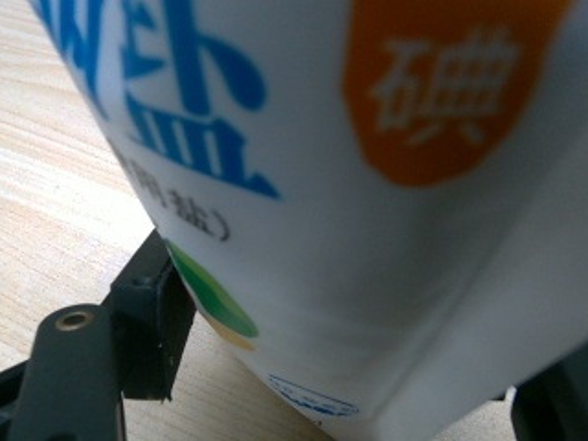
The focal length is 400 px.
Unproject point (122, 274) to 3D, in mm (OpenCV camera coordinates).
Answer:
(-34, 11, 77)

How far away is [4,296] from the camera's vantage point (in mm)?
124

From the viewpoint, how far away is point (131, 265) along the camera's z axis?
0.264 ft

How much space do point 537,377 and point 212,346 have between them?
8.5cm

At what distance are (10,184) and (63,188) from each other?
0.022 m

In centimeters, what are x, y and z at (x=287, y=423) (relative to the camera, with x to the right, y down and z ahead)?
(-0.2, 5.6, 11.1)

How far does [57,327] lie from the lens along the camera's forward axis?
67 millimetres

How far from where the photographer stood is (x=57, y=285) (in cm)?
12.7

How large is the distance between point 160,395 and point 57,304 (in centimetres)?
6.9

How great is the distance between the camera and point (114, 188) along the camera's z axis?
0.153 m

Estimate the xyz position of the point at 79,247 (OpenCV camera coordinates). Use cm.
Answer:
(-7.6, 0.9, 13.7)

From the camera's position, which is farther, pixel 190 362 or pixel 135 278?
pixel 190 362

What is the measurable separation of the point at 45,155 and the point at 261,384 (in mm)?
130

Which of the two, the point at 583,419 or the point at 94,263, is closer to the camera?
the point at 583,419

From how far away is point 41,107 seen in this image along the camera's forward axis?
7.02 inches

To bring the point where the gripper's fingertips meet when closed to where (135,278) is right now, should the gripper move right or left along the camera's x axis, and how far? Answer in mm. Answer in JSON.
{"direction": "left", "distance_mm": 32}

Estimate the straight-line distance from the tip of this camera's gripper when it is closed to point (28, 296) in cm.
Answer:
9.1

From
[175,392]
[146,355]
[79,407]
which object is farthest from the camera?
[175,392]

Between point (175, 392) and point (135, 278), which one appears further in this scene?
point (175, 392)

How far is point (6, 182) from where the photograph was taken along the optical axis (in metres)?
0.151

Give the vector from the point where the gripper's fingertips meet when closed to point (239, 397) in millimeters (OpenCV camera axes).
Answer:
(-16, 45, 1)

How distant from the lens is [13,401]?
0.218 ft

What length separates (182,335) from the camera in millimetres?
86

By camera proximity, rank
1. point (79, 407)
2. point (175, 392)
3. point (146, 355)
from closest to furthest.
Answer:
point (79, 407) < point (146, 355) < point (175, 392)

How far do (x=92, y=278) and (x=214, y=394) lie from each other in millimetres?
57

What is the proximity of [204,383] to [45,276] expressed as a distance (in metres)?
0.066

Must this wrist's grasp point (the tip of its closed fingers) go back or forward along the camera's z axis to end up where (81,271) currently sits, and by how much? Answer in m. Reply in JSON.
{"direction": "forward", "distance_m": 0.019}
